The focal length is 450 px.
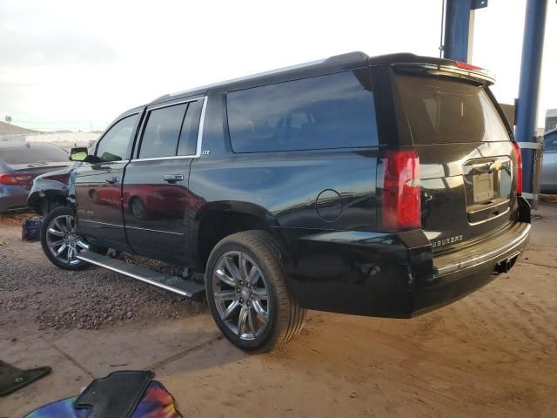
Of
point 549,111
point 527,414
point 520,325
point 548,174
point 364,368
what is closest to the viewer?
point 527,414

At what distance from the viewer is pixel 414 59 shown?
261 cm

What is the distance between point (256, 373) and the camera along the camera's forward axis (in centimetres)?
299

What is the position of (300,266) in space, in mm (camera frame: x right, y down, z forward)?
(138, 354, 2795)

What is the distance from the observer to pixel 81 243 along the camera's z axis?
5.56m

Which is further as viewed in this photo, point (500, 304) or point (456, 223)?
point (500, 304)

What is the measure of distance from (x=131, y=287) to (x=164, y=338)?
1.35 metres

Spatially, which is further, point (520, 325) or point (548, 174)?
point (548, 174)

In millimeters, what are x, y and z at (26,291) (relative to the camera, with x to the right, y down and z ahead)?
(-2632, 859, 4707)

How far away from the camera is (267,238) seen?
3076 millimetres

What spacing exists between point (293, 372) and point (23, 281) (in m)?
3.62

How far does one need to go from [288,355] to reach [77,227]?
3.30 m

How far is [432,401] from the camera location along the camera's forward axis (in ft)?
8.57

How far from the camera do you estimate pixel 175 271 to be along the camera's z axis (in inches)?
201

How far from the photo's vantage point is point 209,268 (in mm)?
3428

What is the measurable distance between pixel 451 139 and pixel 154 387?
2.41 meters

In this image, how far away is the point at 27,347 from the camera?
3.43m

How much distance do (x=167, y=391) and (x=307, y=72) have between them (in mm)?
2192

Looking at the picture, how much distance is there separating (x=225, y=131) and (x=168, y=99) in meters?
0.98

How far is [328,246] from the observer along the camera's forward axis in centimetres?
263

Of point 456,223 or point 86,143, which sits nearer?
point 456,223

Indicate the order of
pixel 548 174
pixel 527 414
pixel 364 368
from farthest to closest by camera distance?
pixel 548 174
pixel 364 368
pixel 527 414

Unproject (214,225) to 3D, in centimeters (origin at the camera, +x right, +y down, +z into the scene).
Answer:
(-51, 13, 358)
